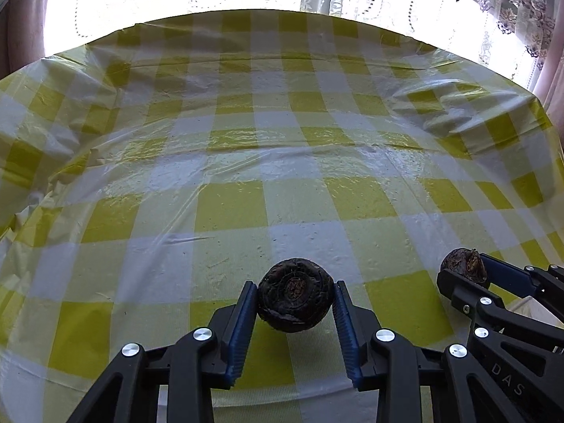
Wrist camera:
The breadth of the dark wrinkled fruit @ (x=296, y=294) is about 35 millimetres.
Out of the dark wrinkled fruit @ (x=296, y=294) and the yellow-checked plastic cover, closest to the camera is the dark wrinkled fruit.
